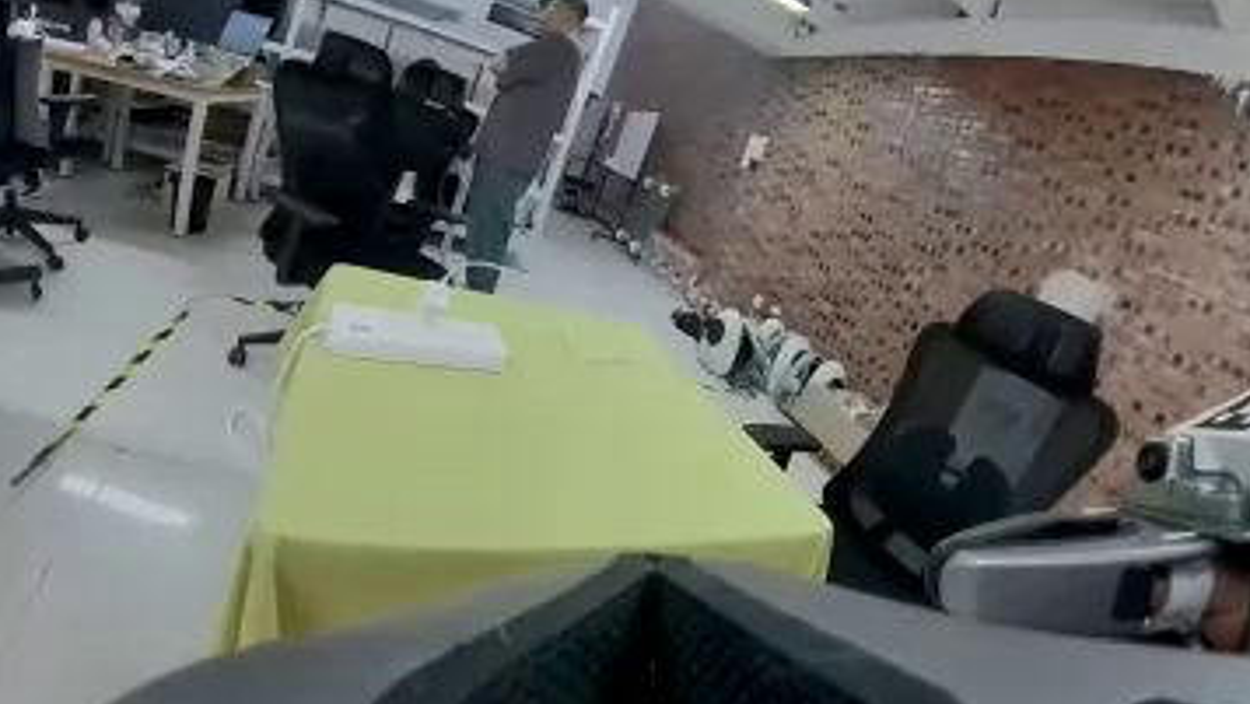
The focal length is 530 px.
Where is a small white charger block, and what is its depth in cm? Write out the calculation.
Position in the image: (411, 337)
Edge pixels: (332, 328), (502, 348)
Apparent size = sqrt((502 - 332)^2 + (348 - 328)^2) = 171 px
Physical size: about 21.3 cm
Distance = focal length * physical size / apparent size = 530 * 21.3 / 171 = 66.0 cm
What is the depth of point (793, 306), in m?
3.714
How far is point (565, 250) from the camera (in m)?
4.844
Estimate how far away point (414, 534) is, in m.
0.379
